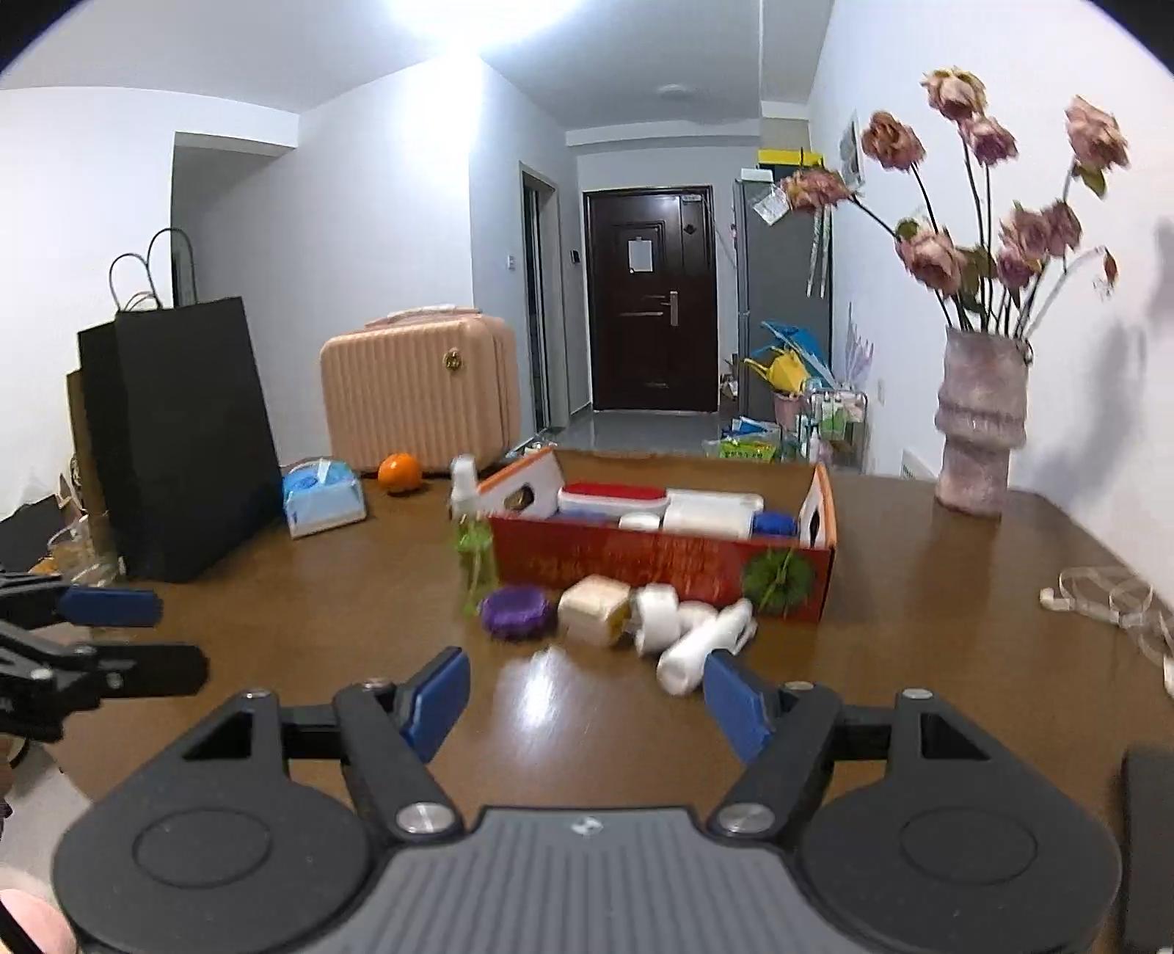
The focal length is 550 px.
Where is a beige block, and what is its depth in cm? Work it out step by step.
Location: (596, 610)
Edge pixels: (558, 602), (629, 619)
Size in pixels = sqrt((629 - 558)^2 + (619 - 602)^2) = 73 px
Actual size: about 5.2 cm
Depth = focal length * actual size / size in pixels = 550 * 5.2 / 73 = 39.2 cm
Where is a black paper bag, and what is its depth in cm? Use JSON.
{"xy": [184, 441], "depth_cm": 50.6}
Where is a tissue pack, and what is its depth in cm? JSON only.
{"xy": [323, 496], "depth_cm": 61.2}
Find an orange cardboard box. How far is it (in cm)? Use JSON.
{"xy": [661, 566], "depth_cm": 41.5}
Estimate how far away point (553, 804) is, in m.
0.256
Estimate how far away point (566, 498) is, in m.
0.610
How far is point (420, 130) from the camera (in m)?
2.406
